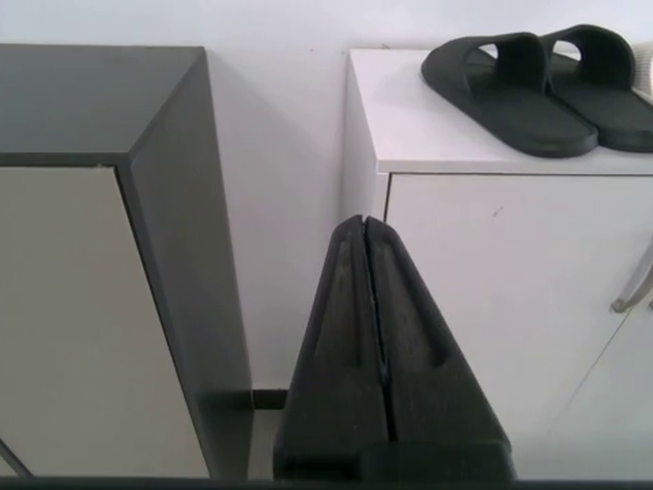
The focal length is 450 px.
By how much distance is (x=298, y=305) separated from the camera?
2.519 ft

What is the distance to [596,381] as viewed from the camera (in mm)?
473

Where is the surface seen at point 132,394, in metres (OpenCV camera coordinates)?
(-0.202, 0.156, 0.462)

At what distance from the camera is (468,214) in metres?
0.33

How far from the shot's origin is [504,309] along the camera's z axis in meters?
0.40

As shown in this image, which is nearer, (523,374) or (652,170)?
(652,170)

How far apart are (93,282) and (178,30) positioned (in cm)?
29.0

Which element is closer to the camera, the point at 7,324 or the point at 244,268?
the point at 7,324

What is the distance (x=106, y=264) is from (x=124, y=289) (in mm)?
28

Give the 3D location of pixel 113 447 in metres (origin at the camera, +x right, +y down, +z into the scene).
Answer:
(-0.256, 0.243, 0.530)

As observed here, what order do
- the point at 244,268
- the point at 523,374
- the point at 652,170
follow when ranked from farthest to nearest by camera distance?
the point at 244,268 > the point at 523,374 > the point at 652,170

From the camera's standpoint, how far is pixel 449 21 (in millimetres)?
483

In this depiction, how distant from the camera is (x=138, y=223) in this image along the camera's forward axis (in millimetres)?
330

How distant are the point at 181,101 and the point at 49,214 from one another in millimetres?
160

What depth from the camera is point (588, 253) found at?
14.01 inches

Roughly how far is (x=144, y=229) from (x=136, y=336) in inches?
4.91

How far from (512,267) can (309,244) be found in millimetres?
357

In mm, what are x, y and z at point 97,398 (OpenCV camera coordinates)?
(-241, 161, 465)

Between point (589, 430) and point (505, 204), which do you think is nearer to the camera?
point (505, 204)

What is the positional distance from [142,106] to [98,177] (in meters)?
0.09

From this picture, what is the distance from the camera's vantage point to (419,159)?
31.0 cm

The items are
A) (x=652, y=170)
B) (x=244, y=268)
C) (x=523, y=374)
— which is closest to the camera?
(x=652, y=170)

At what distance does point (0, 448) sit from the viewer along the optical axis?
1.698ft
